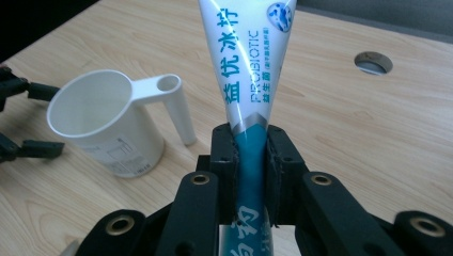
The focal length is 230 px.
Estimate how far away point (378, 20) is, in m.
1.31
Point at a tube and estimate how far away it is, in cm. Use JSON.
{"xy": [247, 25], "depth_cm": 8.5}
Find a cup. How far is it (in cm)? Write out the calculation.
Position in the image: (98, 115)
Opposite edges: (106, 70), (133, 176)
Size in the image = sqrt((133 - 106)**2 + (176 - 70)**2) = 109 px
Physical size ~ 11.5 cm
Distance = focal length * physical size / size in the image = 230 * 11.5 / 109 = 24.3 cm
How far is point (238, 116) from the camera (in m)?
0.09
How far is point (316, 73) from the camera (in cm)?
32.4
